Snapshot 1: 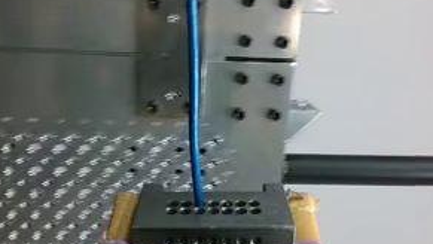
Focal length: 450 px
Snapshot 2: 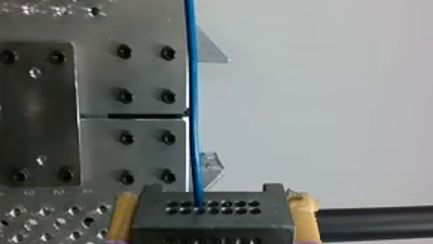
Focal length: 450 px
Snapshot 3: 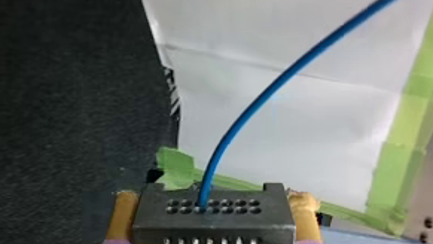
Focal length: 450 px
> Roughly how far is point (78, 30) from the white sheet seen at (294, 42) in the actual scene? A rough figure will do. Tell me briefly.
~22 centimeters
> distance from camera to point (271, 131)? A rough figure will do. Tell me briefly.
Looks like 56 centimeters.
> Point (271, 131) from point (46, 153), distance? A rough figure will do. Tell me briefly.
Best guess: 27 centimeters.
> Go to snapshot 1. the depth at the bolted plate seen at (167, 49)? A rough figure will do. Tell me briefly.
35 centimeters or so.
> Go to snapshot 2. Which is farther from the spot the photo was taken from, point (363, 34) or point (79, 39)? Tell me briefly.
Point (363, 34) lies farther out.
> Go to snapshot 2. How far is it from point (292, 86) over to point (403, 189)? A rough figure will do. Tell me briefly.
Estimated: 15 centimeters.
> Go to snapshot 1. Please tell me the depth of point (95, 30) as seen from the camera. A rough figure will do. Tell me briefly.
Close to 35 centimeters.
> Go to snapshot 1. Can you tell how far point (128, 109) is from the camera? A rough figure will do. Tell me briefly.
37 centimeters or so.
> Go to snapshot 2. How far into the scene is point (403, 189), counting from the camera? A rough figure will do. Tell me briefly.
About 41 centimeters from the camera.
